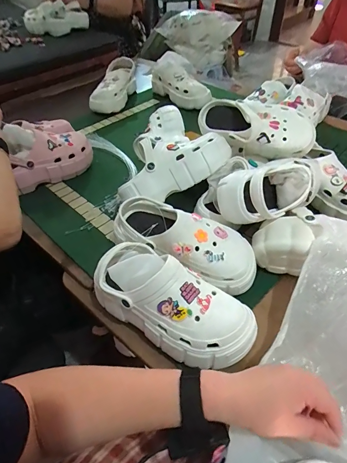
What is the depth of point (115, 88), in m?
1.107
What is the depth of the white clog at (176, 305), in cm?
48.1
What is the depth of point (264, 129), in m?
0.642
